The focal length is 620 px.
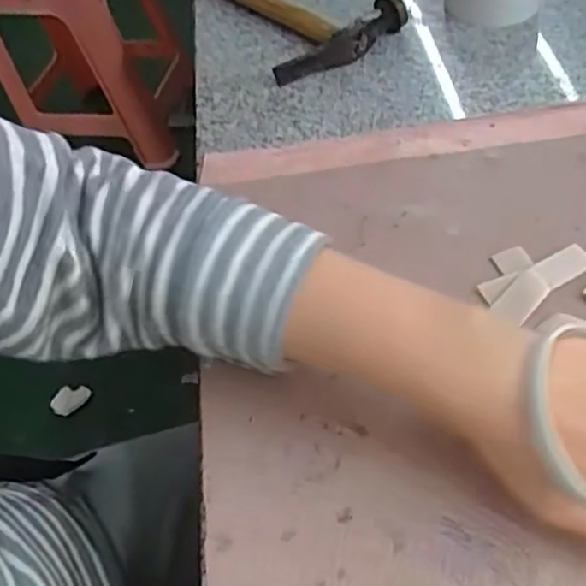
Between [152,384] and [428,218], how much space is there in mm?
1023

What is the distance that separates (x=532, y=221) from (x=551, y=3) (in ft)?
1.022

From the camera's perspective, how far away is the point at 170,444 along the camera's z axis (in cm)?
60.5

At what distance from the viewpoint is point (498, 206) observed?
1.401 feet

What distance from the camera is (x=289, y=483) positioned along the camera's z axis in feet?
1.097

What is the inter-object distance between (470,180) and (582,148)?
0.094 meters

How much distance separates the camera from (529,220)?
41.1 centimetres

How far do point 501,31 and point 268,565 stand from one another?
0.505m

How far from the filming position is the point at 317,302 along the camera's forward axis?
310 mm

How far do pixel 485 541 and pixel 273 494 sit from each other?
115 millimetres

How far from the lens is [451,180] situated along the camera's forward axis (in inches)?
17.91

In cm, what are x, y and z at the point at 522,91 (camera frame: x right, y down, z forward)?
(19.7, -17.0, 51.0)

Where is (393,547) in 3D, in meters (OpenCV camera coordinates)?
(0.052, 0.129, 0.300)

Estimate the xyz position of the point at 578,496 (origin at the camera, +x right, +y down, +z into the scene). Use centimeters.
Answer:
(12.7, 9.1, 24.7)

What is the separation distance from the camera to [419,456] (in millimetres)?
327

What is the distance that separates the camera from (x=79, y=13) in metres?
1.652

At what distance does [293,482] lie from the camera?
33.4 centimetres
